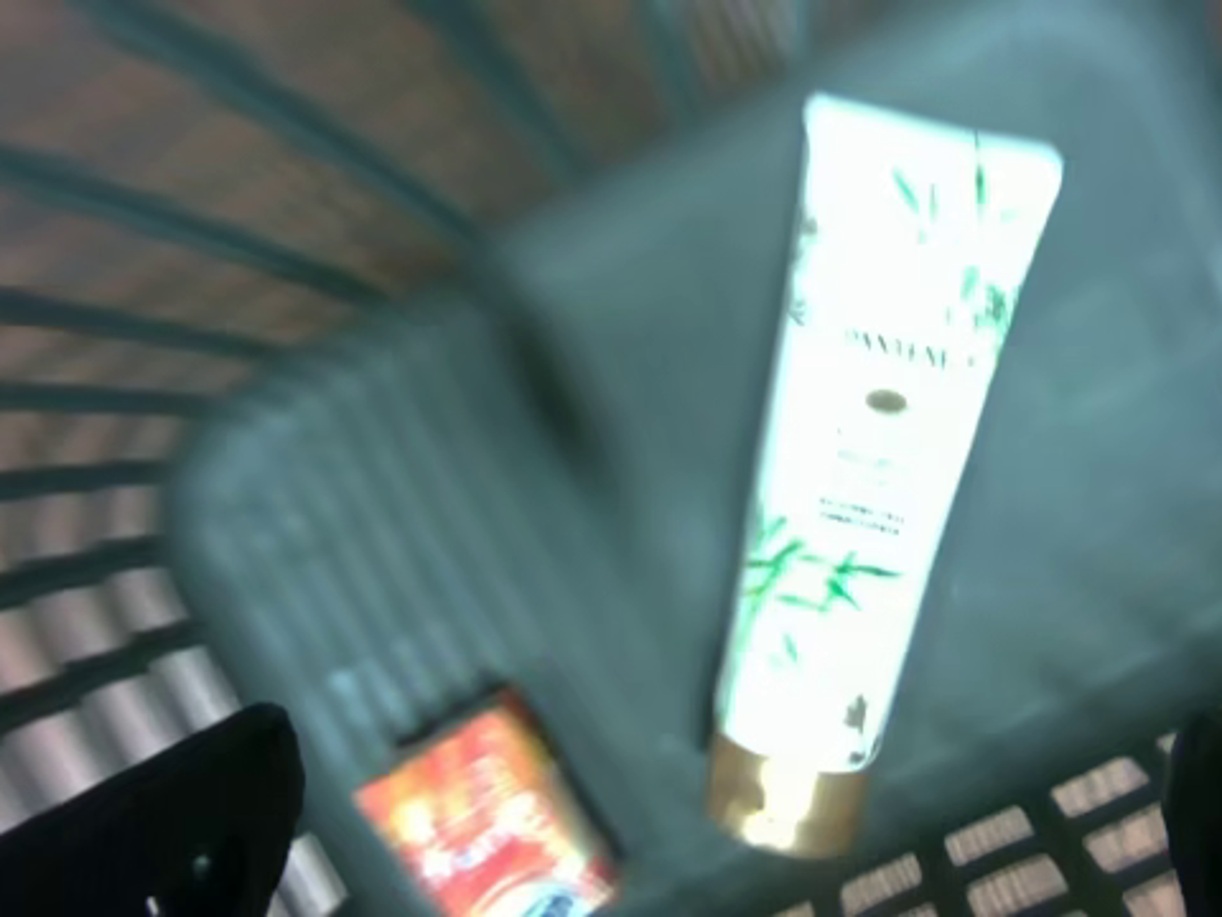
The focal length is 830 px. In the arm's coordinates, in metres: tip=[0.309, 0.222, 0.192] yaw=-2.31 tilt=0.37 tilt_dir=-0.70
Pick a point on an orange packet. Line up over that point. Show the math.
Orange packet: pixel (474, 813)
Going straight down, the gripper lands at: (723, 518)
Error right in the image ≈ -0.076 m
Error up in the image ≈ -0.089 m
Image right, in the arm's axes = (cos(yaw), sin(yaw)) = (cos(-2.31), sin(-2.31)) = (-0.674, -0.739)
Image up, in the arm's axes = (-sin(yaw), cos(yaw)) = (0.739, -0.674)
Move = error right · image right + error up · image up = -0.076 · (-0.674, -0.739) + (-0.089) · (0.739, -0.674) = (-0.015, 0.116) m
New position = tip + move = (0.309, 0.222) + (-0.015, 0.116) = (0.294, 0.338) m
Distance to move = √((-0.015)² + 0.116²) = 0.117 m
Lined up before moving (within 0.02 m)? 0.117 ≥ 0.02, so no
